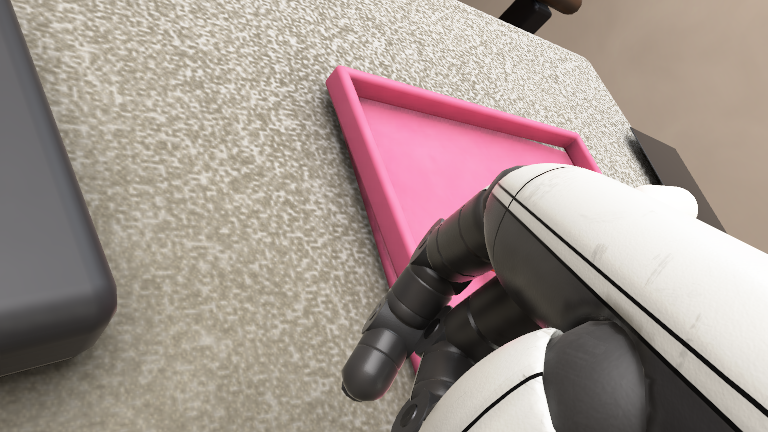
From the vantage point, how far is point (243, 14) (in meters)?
0.473

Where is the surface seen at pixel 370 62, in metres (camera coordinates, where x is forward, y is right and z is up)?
(0.551, -0.012, 0.141)

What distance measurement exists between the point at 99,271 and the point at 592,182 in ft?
0.616

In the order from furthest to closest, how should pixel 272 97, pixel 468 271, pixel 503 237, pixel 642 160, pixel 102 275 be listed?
pixel 642 160
pixel 272 97
pixel 102 275
pixel 468 271
pixel 503 237

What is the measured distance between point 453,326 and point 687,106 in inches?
77.97

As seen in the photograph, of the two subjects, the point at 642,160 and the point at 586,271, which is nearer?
the point at 586,271

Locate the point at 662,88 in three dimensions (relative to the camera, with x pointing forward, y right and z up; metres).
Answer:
(1.978, 0.918, 0.420)

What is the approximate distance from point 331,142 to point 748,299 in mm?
380

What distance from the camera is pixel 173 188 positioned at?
338mm

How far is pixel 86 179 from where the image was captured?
0.309 m

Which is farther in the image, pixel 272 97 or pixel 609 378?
pixel 272 97

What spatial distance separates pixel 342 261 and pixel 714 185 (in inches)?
70.49

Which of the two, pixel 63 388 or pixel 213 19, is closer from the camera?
pixel 63 388

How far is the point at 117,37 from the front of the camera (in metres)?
0.378

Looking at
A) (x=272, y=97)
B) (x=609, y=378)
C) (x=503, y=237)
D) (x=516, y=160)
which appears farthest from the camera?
(x=516, y=160)

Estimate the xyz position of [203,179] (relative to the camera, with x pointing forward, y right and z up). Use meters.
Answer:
(0.355, -0.107, 0.022)

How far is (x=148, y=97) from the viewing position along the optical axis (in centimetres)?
36.5

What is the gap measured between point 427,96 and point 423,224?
0.130 metres

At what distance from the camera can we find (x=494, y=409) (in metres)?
0.102

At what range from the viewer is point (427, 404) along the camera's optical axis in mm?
192

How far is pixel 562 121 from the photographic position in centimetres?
75.8

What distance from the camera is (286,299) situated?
343mm
